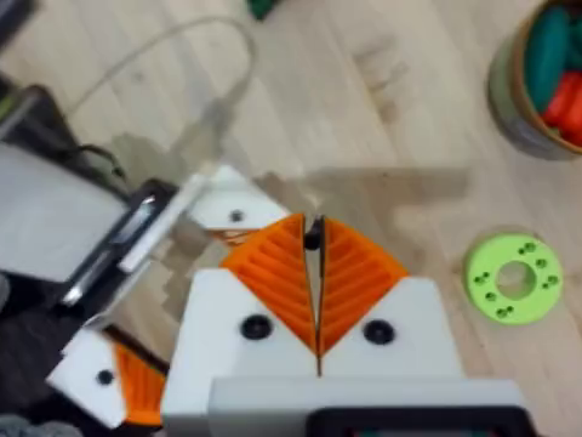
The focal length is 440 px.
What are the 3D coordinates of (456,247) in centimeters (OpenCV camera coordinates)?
(16.6, 2.9, 43.7)

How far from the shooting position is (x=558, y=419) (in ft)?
1.464

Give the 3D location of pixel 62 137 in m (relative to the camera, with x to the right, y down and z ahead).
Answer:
(-0.230, -0.082, 0.456)

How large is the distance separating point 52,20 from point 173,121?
0.521ft

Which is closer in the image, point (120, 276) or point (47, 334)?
point (120, 276)

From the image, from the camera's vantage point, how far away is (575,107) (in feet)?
1.164

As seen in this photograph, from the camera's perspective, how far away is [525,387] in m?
0.446

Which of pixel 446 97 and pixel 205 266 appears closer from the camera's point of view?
pixel 446 97

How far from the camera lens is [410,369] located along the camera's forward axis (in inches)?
5.08

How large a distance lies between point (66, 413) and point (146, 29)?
156.1 cm

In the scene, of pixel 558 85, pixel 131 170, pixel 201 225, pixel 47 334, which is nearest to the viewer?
pixel 201 225

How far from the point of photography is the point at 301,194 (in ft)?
1.465

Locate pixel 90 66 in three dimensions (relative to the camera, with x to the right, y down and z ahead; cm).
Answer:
(-20.2, -15.4, 45.4)

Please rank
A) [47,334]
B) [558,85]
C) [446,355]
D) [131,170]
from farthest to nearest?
[47,334] > [131,170] > [558,85] > [446,355]

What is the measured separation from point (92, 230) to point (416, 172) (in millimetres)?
300

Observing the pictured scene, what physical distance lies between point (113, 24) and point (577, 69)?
0.431m

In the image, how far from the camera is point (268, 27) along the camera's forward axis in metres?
0.433

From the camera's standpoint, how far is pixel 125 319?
47.9 cm

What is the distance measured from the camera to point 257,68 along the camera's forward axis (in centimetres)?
43.8

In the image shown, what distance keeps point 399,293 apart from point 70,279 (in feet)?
0.646

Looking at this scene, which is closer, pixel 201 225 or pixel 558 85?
pixel 201 225

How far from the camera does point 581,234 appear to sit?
42.5cm

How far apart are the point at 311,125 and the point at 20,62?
30.4cm
